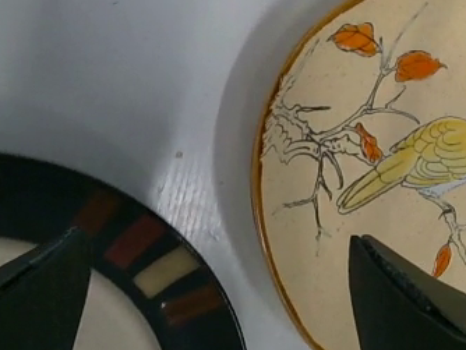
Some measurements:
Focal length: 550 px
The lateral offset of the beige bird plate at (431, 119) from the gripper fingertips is 99mm right.
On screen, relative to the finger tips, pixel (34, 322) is lower.
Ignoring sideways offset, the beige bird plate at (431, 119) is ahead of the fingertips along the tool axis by 114mm.
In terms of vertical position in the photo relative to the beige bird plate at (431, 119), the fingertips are further down.
